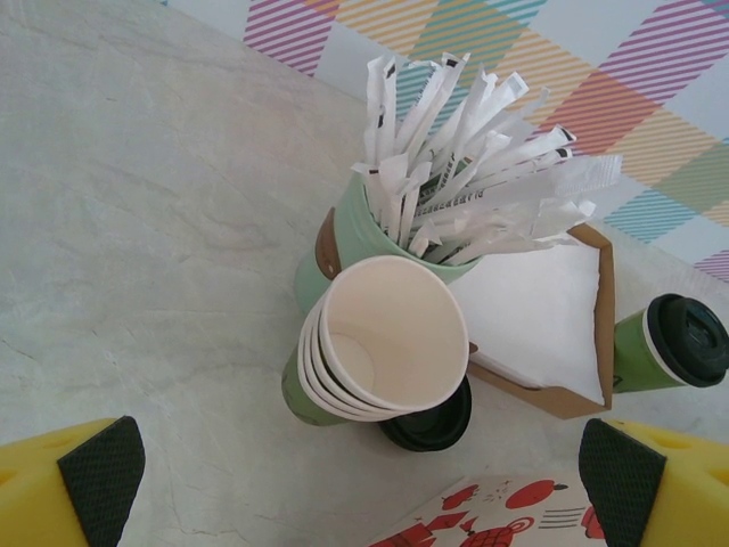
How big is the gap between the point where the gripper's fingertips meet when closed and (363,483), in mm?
293

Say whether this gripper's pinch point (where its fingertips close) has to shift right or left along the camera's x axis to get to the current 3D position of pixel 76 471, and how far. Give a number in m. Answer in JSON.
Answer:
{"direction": "left", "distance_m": 0.048}

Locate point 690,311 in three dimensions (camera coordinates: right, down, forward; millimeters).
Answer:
(308, 34, 410)

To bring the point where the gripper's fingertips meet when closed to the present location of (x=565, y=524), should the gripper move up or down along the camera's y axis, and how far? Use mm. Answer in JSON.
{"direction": "down", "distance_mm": 95}

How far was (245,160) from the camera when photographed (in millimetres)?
445

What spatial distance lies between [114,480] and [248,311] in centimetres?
29.8

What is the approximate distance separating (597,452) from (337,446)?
0.971 feet

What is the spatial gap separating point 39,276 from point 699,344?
1.806ft

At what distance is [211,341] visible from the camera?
0.358m

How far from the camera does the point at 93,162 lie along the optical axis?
384 millimetres

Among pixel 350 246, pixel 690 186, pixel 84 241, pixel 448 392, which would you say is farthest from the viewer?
pixel 690 186

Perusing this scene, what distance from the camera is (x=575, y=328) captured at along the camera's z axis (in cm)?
45.9

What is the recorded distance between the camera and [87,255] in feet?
1.146

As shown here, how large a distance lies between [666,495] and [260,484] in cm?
30.8

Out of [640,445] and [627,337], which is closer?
[640,445]

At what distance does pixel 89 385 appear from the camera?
0.313 meters

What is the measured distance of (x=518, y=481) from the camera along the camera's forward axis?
0.314 meters

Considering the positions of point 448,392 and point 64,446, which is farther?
point 448,392

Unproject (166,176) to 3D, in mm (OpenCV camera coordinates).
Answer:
(-174, -90, 405)

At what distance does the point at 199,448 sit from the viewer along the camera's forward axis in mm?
322

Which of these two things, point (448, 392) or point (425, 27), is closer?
point (448, 392)

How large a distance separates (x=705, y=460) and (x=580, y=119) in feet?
1.709

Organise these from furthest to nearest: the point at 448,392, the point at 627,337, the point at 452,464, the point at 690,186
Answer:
1. the point at 690,186
2. the point at 627,337
3. the point at 452,464
4. the point at 448,392

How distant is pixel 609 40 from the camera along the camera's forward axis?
43.2cm

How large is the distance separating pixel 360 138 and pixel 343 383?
14.14 inches

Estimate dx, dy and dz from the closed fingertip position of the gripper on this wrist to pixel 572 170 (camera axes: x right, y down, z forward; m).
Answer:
(0.077, -0.073, 0.068)

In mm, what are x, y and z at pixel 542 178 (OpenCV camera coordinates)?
(71, -37, 171)
